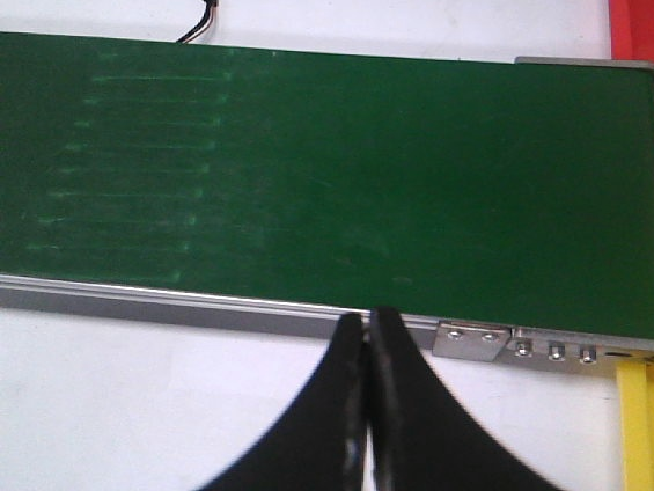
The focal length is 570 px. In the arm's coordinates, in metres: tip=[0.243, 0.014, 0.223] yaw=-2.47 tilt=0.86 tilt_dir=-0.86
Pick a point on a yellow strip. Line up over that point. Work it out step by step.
Yellow strip: at (631, 374)
Spot straight below the gripper: (401, 436)
Offset right in the picture: about 0.115 m
Offset up in the picture: about 0.030 m
Picture right, in the arm's axes = (cos(yaw), sin(yaw)) = (cos(-2.47), sin(-2.47)) = (-0.783, -0.622)
Picture up, in the arm's axes = (-sin(yaw), cos(yaw)) = (0.622, -0.783)
Move = offset right * picture right + offset up * picture up = 0.115 * (-0.783, -0.622) + 0.030 * (0.622, -0.783) = (-0.071, -0.095) m
Target = tip + move = (0.243, 0.014) + (-0.071, -0.095) = (0.172, -0.081) m
Length of the move = sqrt((-0.071)^2 + (-0.095)^2) = 0.119 m
Lined up before the move (within 0.02 m)? 0.119 >= 0.02, so no
